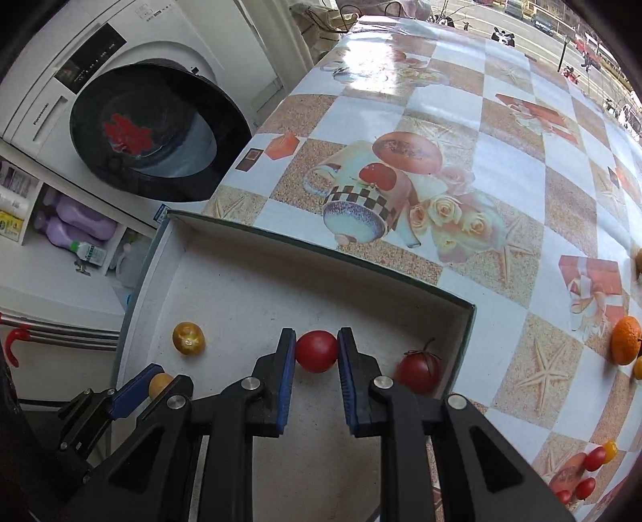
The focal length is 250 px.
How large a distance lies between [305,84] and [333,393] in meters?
0.288

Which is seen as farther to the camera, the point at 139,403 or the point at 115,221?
the point at 115,221

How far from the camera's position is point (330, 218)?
6.33 inches

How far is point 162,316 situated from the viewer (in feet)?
0.585

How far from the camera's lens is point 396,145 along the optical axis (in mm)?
161

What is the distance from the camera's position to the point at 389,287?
122 mm

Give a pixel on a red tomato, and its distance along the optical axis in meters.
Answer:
(316, 350), 0.109 meters

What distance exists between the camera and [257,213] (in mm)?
179

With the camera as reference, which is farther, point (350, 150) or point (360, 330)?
point (350, 150)

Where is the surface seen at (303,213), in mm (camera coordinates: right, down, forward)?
(-8, -42, 167)

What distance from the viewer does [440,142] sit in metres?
0.151

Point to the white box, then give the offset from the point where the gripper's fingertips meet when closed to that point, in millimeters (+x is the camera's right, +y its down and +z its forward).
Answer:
[462, 345], offset (64, -5, -38)

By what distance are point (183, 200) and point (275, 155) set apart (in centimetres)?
61.0

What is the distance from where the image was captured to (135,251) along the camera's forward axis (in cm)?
70.8

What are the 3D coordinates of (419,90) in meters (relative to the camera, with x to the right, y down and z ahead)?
(0.099, -0.173, 0.169)

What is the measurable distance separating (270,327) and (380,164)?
13.5cm

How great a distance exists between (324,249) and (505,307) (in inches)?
4.52

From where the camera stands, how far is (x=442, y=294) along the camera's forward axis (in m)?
0.099
